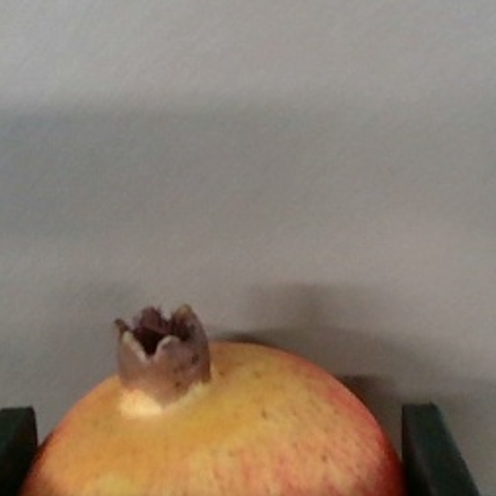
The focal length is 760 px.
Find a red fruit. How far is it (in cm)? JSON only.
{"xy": [228, 491], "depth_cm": 11.4}
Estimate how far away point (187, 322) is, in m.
0.132
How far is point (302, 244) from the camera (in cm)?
15.6
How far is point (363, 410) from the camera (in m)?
0.138
